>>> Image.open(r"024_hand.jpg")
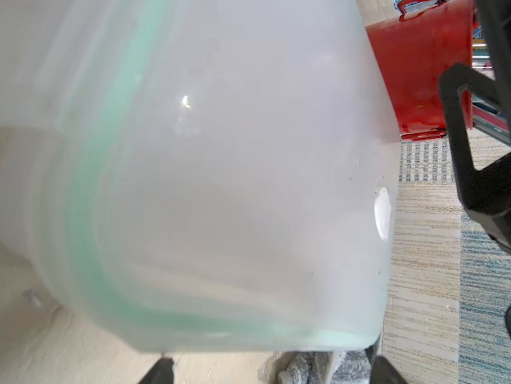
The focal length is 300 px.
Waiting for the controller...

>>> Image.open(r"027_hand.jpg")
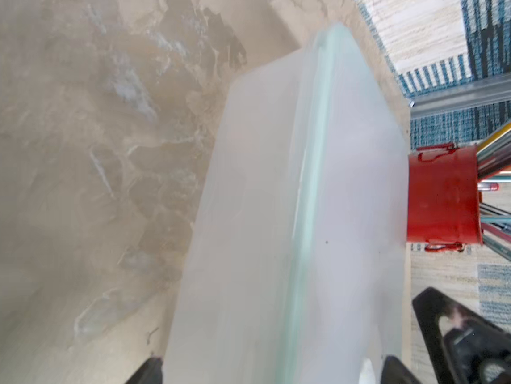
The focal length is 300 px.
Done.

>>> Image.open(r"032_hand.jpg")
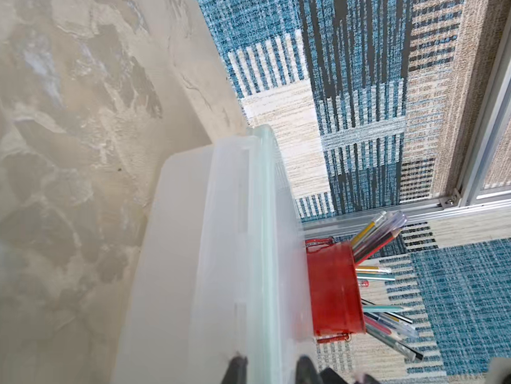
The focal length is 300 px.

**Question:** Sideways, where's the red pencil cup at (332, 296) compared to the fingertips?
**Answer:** 0.058 metres to the right.

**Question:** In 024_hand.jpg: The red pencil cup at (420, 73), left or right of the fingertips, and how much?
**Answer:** About 0.107 metres to the right, I think.

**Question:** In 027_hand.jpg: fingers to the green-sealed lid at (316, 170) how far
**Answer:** About 0.066 metres from the green-sealed lid at (316, 170).

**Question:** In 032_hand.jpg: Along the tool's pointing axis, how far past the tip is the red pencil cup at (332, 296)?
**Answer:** About 0.161 metres along the axis.

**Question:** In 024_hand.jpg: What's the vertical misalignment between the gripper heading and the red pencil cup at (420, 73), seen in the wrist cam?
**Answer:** About 0.066 metres up.

